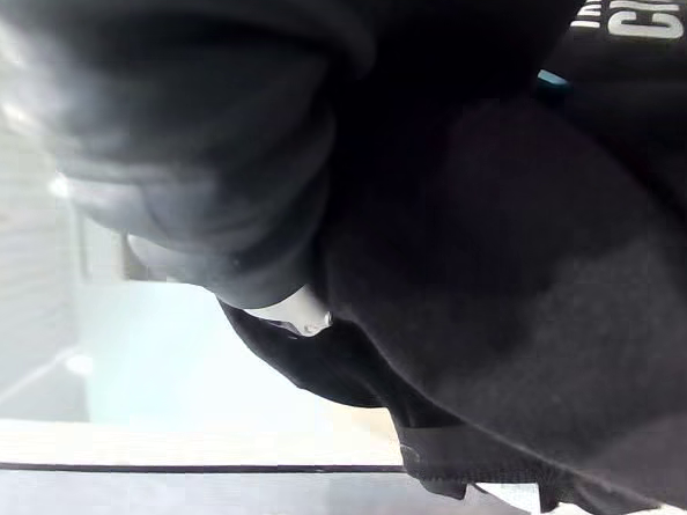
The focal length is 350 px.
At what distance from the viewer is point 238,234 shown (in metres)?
0.07

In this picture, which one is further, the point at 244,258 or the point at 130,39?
the point at 244,258

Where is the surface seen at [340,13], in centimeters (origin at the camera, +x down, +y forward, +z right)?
(-3.6, 5.3, 0.0)

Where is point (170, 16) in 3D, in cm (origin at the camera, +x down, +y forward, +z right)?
(-2.8, 4.2, -2.0)

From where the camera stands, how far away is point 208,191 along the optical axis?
6.0cm

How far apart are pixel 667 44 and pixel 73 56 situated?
7.91 inches

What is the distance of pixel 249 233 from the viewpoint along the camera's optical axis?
7.1cm

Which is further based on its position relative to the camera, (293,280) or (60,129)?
(293,280)

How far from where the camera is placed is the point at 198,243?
0.07 meters

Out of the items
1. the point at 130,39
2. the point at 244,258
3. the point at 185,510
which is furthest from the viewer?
the point at 185,510

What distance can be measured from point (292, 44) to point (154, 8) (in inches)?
0.89

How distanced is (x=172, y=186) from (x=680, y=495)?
0.480 feet

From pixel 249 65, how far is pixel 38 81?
0.03 metres

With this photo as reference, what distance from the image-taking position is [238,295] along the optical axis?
78 mm

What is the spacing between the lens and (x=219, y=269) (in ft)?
0.25

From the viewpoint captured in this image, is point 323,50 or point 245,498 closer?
point 323,50

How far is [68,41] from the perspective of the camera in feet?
0.15

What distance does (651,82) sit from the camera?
5.29 inches

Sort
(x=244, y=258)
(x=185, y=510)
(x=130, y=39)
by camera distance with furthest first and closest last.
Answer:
(x=185, y=510), (x=244, y=258), (x=130, y=39)

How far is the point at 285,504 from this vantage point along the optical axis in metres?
0.47

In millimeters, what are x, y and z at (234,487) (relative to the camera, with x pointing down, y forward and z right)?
(335, 488, -159)

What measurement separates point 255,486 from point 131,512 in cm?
18.7
